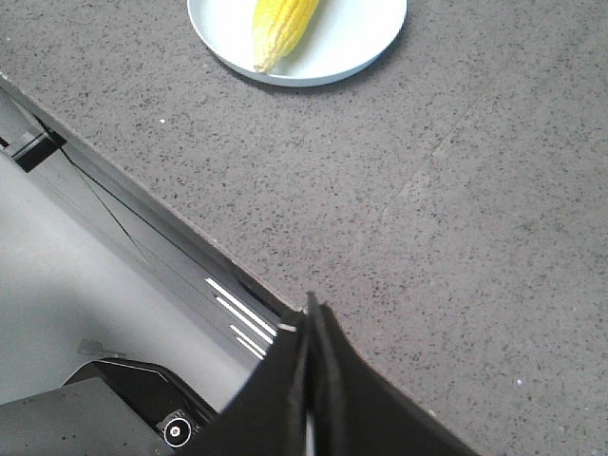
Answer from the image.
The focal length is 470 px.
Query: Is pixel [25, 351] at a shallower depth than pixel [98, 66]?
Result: nope
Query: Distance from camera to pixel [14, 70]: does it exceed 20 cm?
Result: yep
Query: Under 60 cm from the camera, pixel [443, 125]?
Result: yep
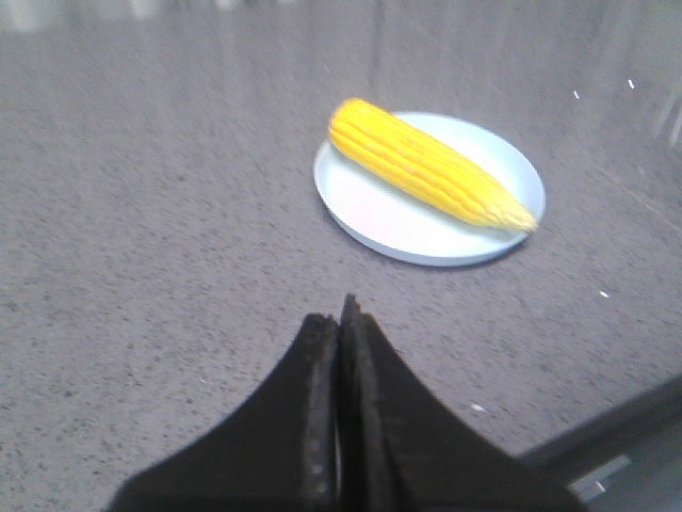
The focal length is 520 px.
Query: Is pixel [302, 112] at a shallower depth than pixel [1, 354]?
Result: nope
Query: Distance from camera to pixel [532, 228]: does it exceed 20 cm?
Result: yep
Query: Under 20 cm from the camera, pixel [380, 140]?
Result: nope
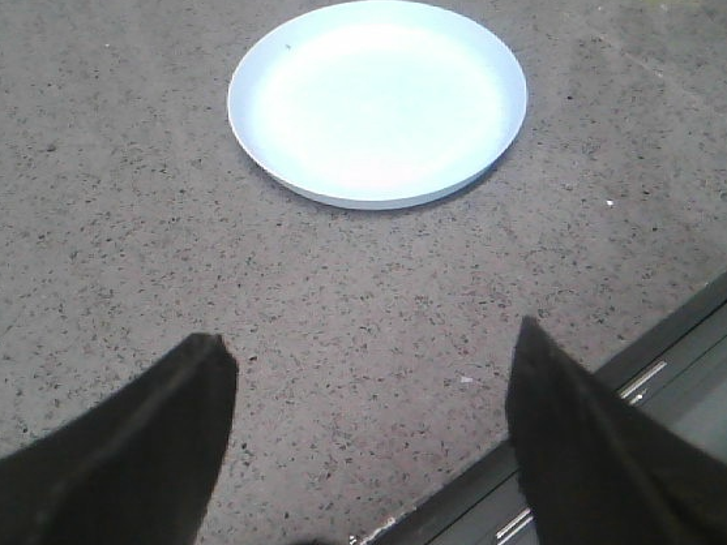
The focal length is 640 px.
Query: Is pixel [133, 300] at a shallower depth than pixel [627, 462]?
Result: nope
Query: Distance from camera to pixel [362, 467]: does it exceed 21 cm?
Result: yep
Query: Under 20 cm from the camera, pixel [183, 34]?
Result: nope
